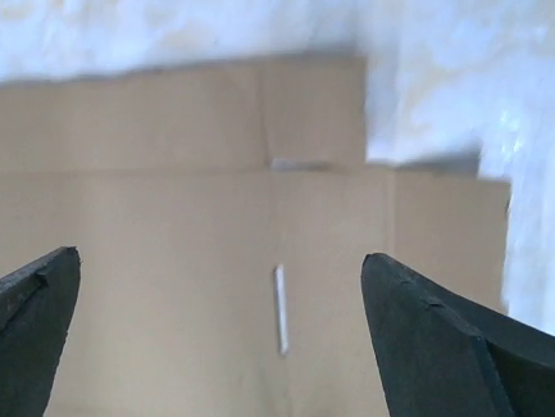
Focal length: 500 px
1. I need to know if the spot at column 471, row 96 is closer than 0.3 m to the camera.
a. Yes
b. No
a
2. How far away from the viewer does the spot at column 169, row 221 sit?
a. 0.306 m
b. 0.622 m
a
